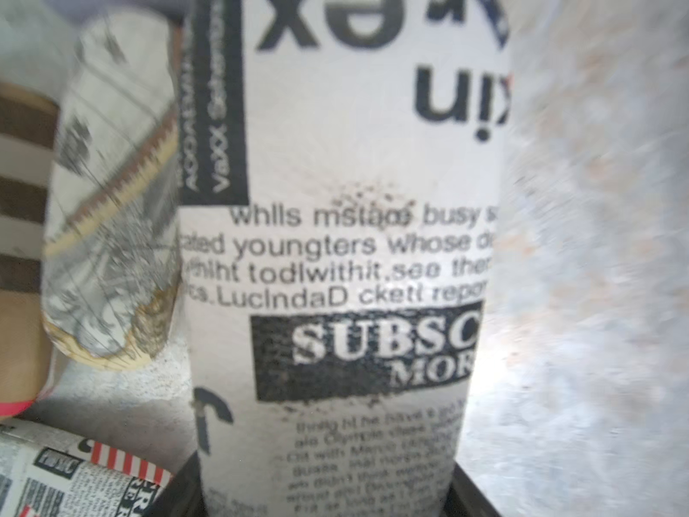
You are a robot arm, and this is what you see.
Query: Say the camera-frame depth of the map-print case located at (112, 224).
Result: 115 mm
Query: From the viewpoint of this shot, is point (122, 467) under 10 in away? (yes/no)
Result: yes
